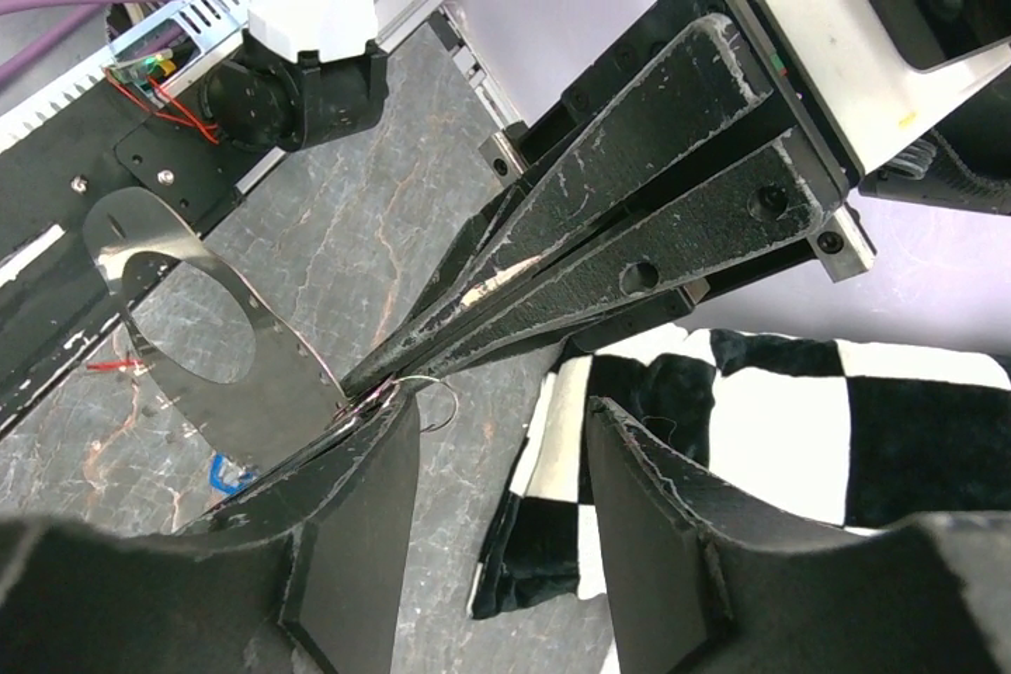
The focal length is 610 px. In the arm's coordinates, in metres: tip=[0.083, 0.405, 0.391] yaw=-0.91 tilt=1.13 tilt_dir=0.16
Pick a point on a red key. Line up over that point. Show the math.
Red key: at (113, 367)
Spot straight below the gripper: (112, 375)
Error right in the picture ≈ 0.000 m
Error up in the picture ≈ 0.005 m
Picture right, in the arm's axes = (cos(yaw), sin(yaw)) = (cos(-0.91), sin(-0.91)) = (0.614, -0.790)
Picture up, in the arm's axes = (-sin(yaw), cos(yaw)) = (0.790, 0.614)
Move = error right * picture right + error up * picture up = 0.000 * (0.614, -0.790) + 0.005 * (0.790, 0.614) = (0.004, 0.003) m
New position = tip + move = (0.083, 0.405) + (0.004, 0.003) = (0.087, 0.408) m
Length of the move = sqrt(0.004^2 + 0.003^2) = 0.005 m
Lined up before the move (within 0.02 m)? 0.005 < 0.02, so yes
